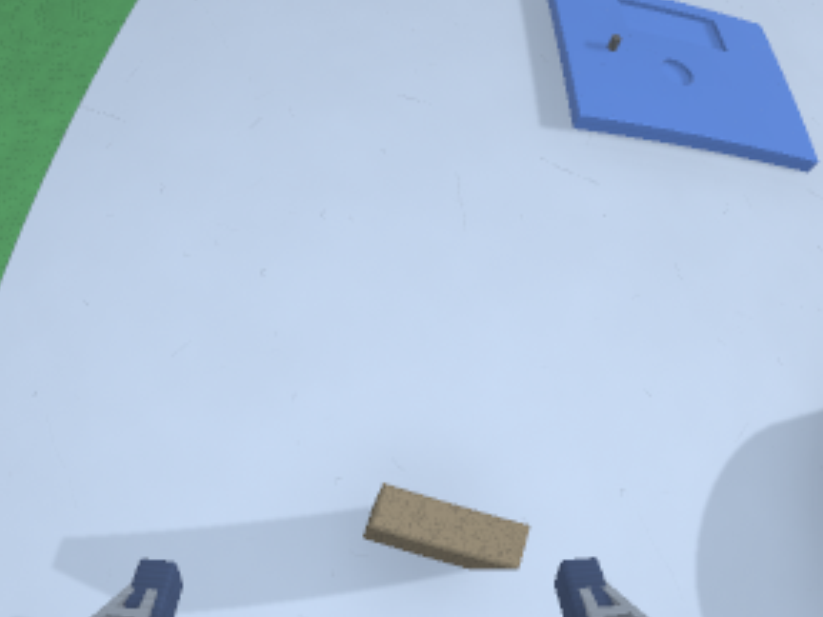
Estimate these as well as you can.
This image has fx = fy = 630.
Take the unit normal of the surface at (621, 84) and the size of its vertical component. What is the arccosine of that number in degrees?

~0°

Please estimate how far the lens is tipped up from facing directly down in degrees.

~24°

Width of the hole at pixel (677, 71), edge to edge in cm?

~1.8 centimeters

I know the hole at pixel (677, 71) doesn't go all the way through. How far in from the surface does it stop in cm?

~0.3 centimeters

